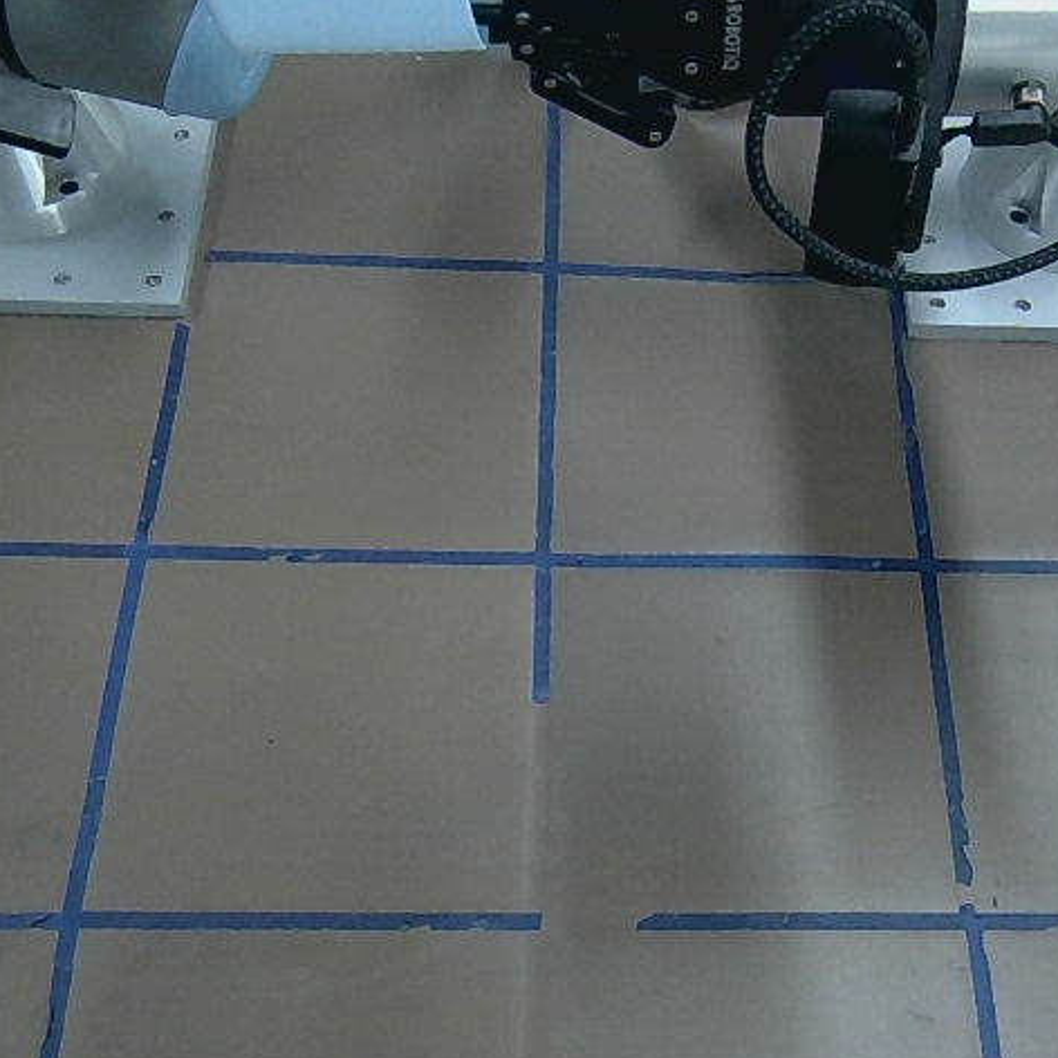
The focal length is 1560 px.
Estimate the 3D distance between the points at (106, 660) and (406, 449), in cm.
23.1
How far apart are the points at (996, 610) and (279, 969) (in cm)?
47.7
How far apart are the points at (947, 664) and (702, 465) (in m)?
0.209
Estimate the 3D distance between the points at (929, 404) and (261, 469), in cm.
44.1
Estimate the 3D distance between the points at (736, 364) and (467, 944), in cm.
44.3
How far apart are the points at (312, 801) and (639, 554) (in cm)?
25.4
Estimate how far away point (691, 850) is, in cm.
87.6
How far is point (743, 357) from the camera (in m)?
1.055
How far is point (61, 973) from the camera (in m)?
0.824
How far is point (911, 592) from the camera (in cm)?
97.1
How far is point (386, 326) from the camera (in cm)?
105.1
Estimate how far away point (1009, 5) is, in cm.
50.5
